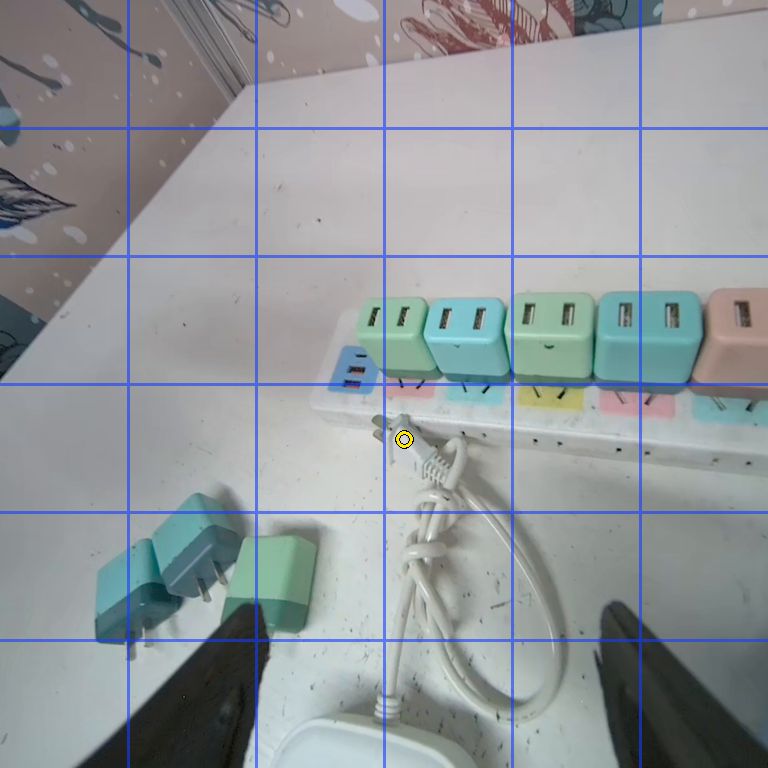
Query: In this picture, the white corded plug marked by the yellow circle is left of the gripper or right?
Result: left
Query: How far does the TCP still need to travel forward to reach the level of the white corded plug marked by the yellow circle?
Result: ~14.3 centimetres
